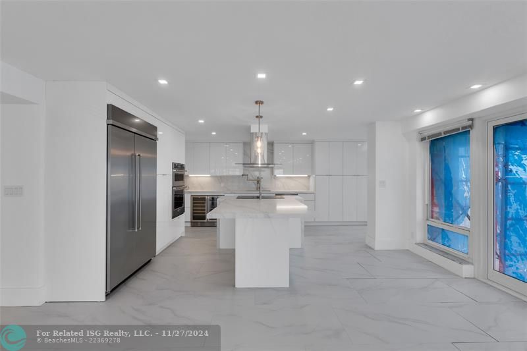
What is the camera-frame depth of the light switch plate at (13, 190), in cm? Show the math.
Opposite edges: (3, 191), (23, 191)
Real span across the line of sight ≈ 20.7 cm
Span in pixels = 23 - 3 = 20 px
Focal length ≈ 270 px
Depth = focal length × real span / span in pixels = 270 × 20.7 / 20 = 279.4 cm
